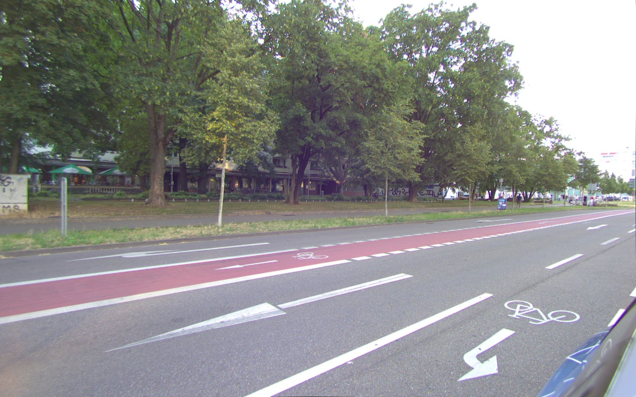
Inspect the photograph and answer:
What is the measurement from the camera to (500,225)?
16.8m

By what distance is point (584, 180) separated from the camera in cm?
4974

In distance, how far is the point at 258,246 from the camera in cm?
921

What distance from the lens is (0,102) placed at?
1003 cm

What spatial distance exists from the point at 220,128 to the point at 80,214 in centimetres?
726

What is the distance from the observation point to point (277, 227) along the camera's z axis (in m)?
13.3

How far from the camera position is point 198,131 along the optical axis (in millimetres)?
11564

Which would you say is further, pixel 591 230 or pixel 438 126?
pixel 438 126

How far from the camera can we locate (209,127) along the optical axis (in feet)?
37.7

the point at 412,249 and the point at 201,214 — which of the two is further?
the point at 201,214

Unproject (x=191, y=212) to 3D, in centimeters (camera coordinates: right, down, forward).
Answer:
(-612, 87, 1651)

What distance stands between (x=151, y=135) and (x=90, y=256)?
38.8 feet

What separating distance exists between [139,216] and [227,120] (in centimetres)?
690

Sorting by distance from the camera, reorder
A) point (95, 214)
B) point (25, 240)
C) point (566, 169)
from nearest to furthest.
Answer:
point (25, 240) → point (95, 214) → point (566, 169)

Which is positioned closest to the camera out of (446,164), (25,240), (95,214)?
(25,240)

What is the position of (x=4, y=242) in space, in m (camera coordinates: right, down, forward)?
(-7.72, 1.13, 8.20)

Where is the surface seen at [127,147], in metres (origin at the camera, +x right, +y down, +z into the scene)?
(-12.53, -3.09, 22.10)

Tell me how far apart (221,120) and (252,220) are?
518cm

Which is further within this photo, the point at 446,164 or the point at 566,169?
the point at 566,169

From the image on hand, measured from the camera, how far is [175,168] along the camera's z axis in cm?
5025

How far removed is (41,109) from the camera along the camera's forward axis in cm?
1074

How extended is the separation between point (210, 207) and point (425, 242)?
493 inches

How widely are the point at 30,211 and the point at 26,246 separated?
6754 millimetres
